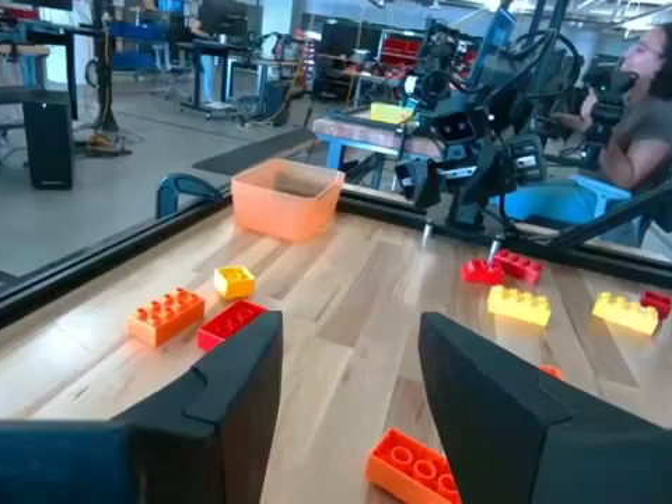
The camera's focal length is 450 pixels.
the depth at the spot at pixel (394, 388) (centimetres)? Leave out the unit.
38
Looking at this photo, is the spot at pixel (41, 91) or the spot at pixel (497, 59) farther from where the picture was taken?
spot at pixel (41, 91)
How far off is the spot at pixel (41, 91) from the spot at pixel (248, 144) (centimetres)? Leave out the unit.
206
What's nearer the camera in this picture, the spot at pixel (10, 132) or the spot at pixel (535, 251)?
spot at pixel (535, 251)
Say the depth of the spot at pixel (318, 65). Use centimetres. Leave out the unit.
475
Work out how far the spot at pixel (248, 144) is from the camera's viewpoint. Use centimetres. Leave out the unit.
477
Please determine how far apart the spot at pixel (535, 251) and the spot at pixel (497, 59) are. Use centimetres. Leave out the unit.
30
